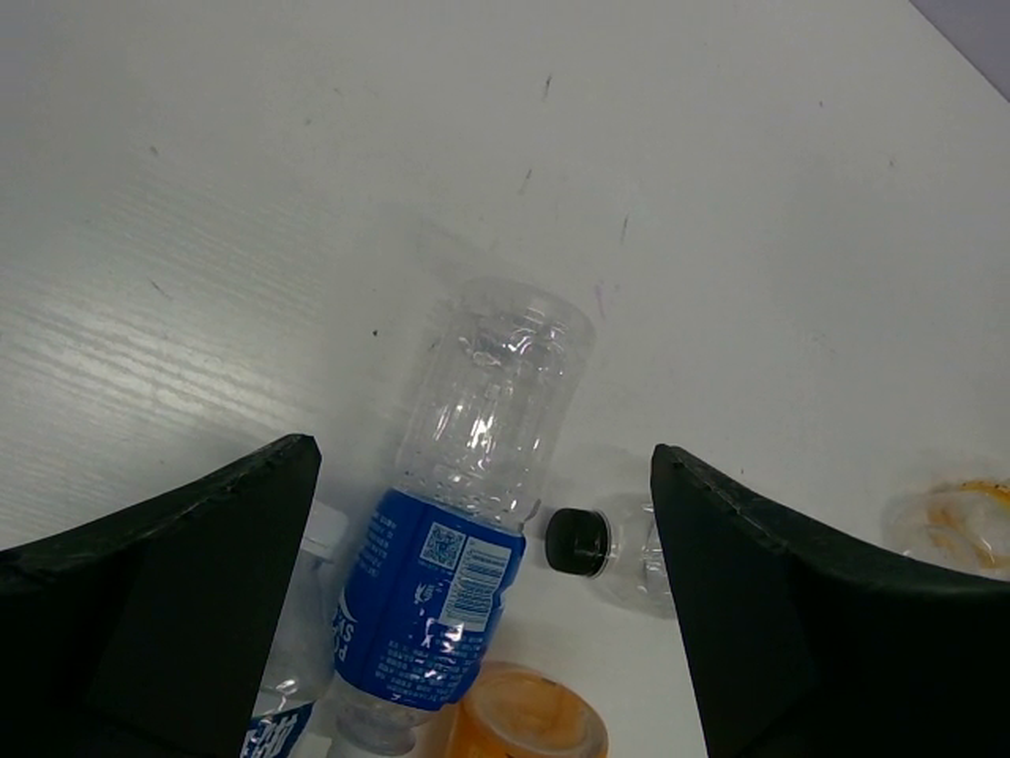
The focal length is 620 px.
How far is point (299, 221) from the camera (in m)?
0.270
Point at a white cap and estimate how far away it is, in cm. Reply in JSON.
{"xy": [327, 525], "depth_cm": 22.3}
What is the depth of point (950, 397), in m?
0.469
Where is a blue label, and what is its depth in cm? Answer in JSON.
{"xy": [418, 608], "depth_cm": 22.0}
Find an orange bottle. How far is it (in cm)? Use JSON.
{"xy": [516, 714], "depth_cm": 25.2}
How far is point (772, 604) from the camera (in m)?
0.081
